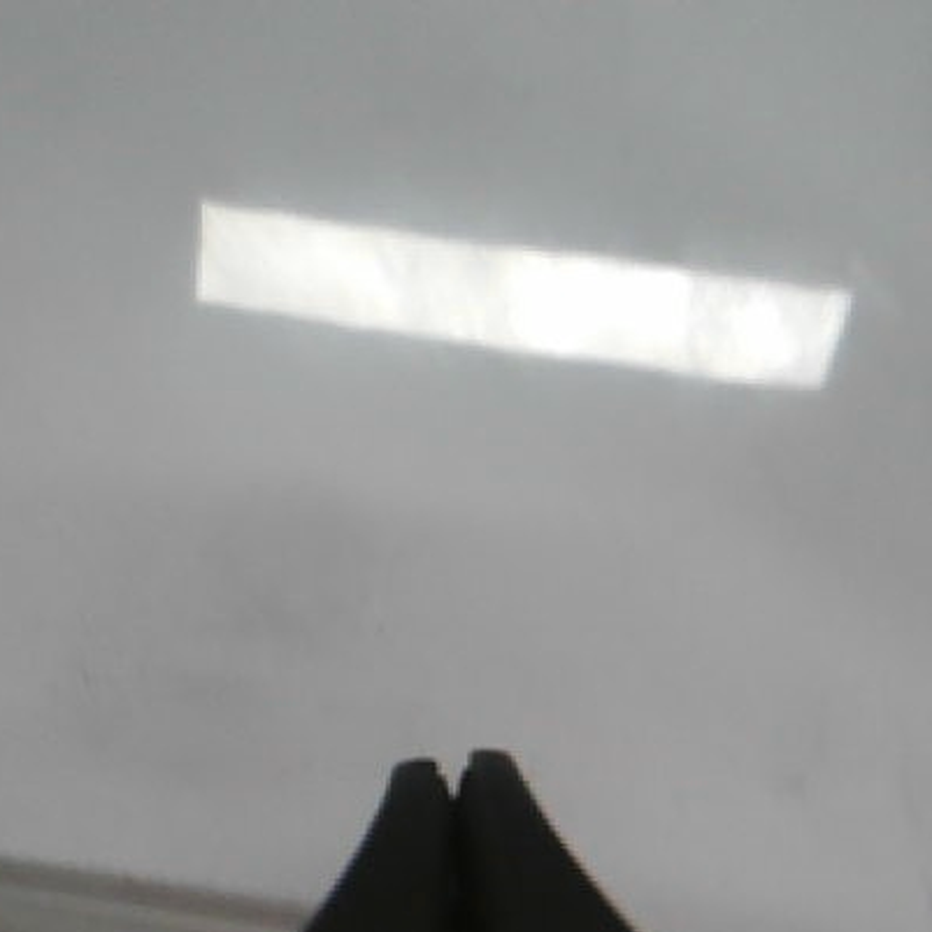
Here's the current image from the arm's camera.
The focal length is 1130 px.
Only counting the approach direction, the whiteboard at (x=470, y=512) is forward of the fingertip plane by 80 millimeters.
